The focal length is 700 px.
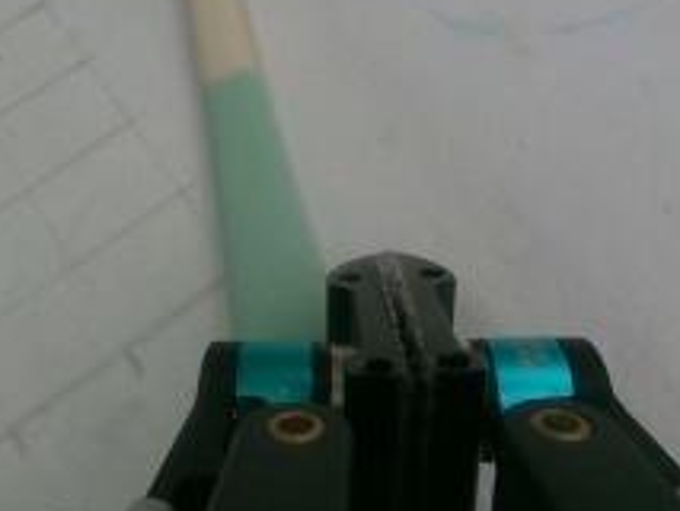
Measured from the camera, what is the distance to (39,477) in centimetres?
11.2

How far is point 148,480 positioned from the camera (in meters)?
0.110

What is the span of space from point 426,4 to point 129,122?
0.208ft

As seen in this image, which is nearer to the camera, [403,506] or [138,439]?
[403,506]

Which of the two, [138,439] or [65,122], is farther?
[65,122]

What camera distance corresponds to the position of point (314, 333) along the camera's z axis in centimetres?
10.8

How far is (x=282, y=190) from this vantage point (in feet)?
0.420

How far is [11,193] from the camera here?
0.132 meters

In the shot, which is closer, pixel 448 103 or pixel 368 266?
pixel 368 266

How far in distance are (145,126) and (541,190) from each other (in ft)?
0.248

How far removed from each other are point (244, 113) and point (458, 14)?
0.153 feet

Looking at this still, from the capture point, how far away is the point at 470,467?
7.7 centimetres

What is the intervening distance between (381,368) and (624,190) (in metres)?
0.068

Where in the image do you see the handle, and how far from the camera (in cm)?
[260,228], 12.5 cm

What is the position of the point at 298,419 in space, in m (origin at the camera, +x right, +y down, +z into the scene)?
(-0.004, 0.017, 0.071)

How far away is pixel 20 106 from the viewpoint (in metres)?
0.140

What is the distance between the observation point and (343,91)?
13.5 cm

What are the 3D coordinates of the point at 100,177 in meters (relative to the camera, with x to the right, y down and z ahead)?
(-0.046, -0.015, 0.132)
